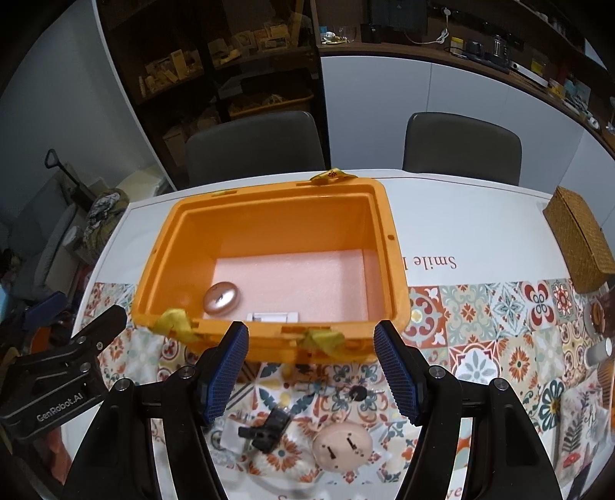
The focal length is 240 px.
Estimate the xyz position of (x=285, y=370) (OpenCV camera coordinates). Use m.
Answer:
(-0.035, 0.144, 0.302)

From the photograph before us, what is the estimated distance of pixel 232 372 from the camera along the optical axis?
0.091 metres

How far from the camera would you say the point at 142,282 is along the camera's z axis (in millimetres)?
232

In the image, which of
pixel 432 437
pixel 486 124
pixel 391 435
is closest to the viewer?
pixel 432 437

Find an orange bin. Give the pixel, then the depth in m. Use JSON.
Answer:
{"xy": [384, 215], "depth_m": 0.240}

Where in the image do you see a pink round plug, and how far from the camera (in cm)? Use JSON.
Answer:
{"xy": [342, 448], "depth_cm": 21.0}

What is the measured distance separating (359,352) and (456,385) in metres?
0.144

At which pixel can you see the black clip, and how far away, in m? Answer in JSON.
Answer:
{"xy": [268, 427], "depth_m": 0.237}

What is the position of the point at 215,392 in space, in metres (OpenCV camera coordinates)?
(-0.035, 0.047, 0.073)

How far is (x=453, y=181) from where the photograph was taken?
1.532 feet

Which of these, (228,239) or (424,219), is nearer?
(228,239)

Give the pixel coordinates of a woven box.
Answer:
[580, 239]

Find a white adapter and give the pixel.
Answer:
[273,316]

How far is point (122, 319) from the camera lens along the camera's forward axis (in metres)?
0.119

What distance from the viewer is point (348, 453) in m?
0.206

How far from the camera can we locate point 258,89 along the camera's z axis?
3.163 feet

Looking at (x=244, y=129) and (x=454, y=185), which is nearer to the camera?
(x=454, y=185)

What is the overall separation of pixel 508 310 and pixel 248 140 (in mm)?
682

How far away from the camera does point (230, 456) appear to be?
0.236 metres

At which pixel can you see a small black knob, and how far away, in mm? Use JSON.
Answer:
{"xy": [359, 393], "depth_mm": 271}

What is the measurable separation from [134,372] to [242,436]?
0.848ft

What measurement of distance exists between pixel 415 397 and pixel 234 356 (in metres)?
0.076

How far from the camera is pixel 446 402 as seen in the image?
58mm
